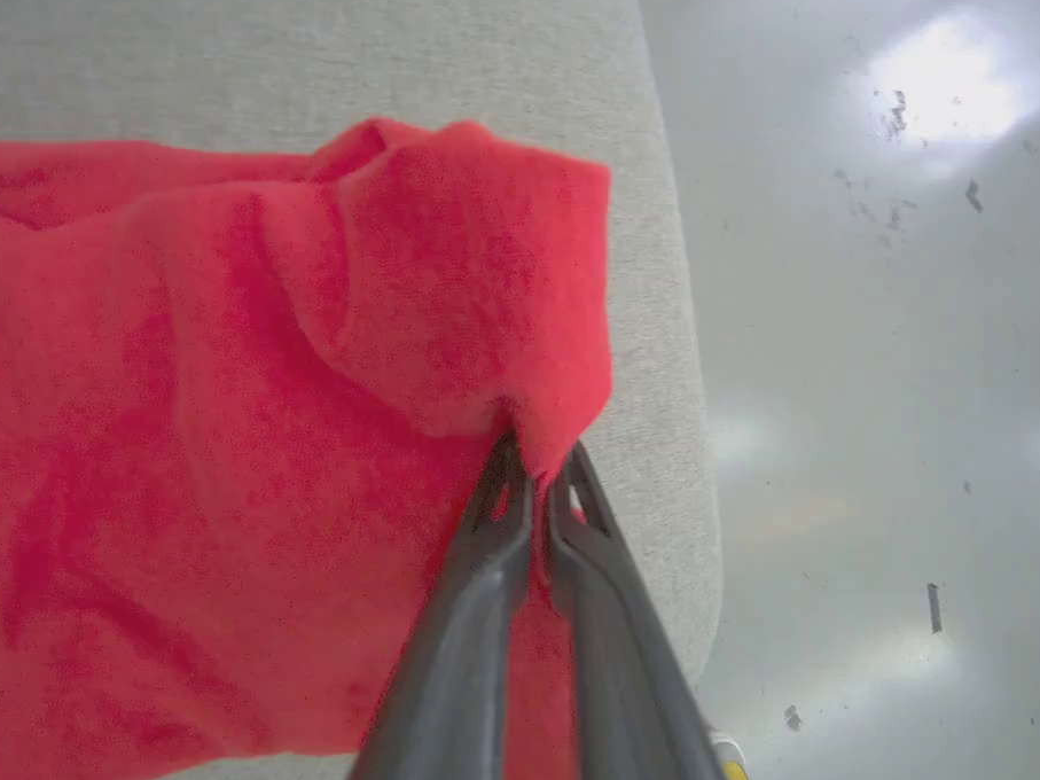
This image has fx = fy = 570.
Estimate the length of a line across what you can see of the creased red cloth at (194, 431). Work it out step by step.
Physical size ≈ 14.2 cm
Edges: (191, 151), (198, 762)
Size in the image = √((198 − 191)² + (762 − 151)²) = 611 px
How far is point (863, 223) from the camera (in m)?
0.941
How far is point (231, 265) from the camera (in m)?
0.118
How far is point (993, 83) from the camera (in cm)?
110.6
